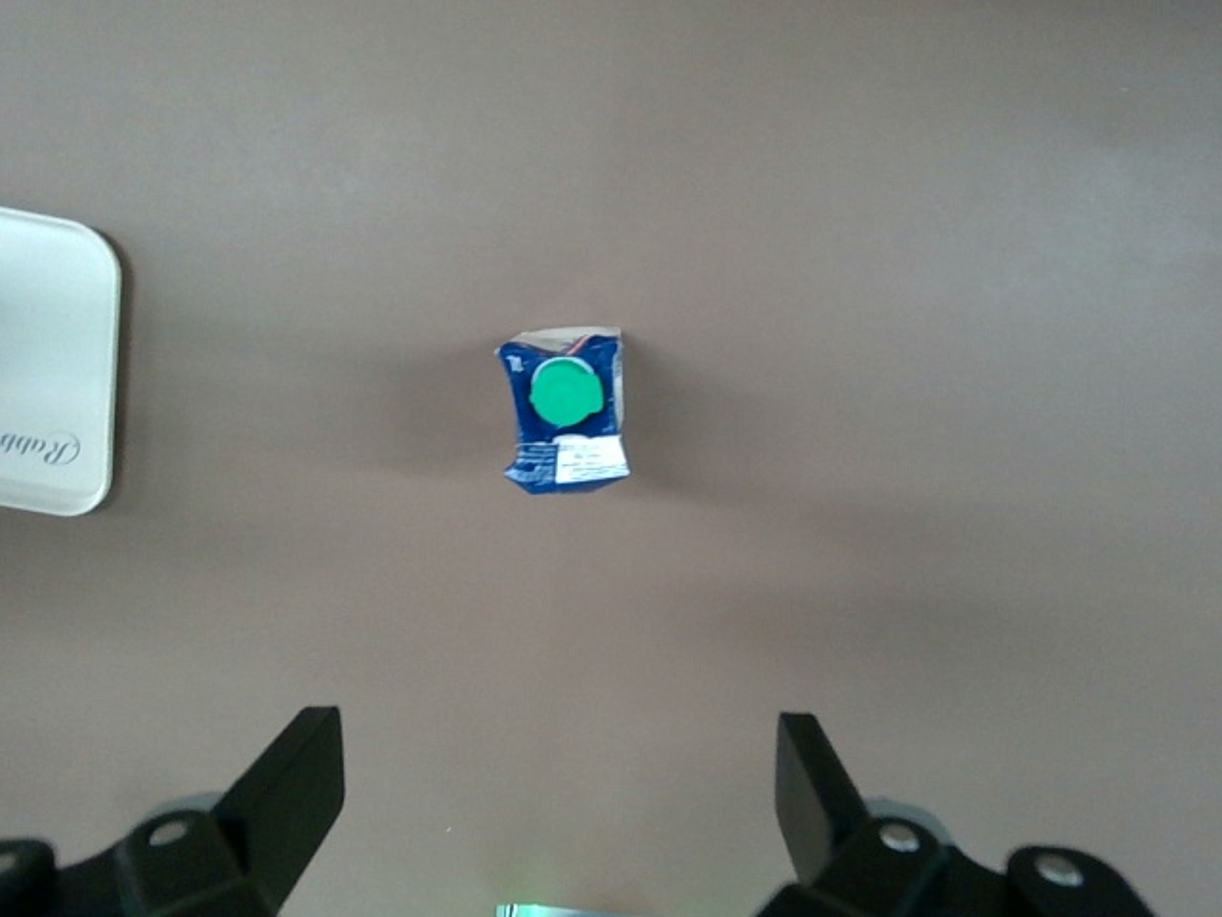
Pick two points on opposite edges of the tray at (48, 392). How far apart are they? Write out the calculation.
True size ≈ 22.1 cm
Edge pixels: (61, 220), (61, 514)
Size in the image = 514 - 220 = 294 px
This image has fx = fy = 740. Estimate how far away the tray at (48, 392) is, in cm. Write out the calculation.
Depth = focal length * true size / size in the image = 740 * 22.1 / 294 = 55.6 cm
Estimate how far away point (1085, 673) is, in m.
0.607
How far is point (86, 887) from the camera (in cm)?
10.2
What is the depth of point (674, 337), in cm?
55.0
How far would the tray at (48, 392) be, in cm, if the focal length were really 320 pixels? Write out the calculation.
Depth = focal length * true size / size in the image = 320 * 22.1 / 294 = 24.1 cm
